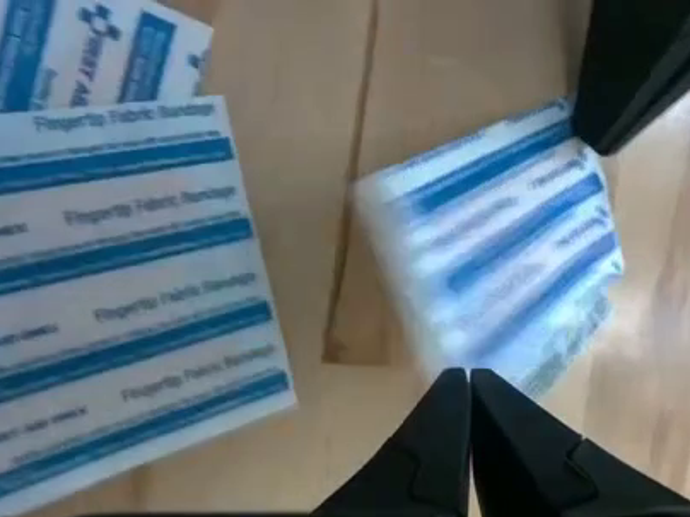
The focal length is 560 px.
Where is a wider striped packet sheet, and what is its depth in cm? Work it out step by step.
Location: (81, 292)
Endpoints: (25, 113), (114, 473)
Span in pixels = sqrt((114 - 25)**2 + (473 - 113)**2) = 371 px
Real span ~ 6.4 cm
Depth = focal length * real span / span in pixels = 560 * 6.4 / 371 = 9.7 cm
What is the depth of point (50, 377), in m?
0.096
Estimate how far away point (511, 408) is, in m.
0.086
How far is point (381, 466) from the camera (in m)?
0.067
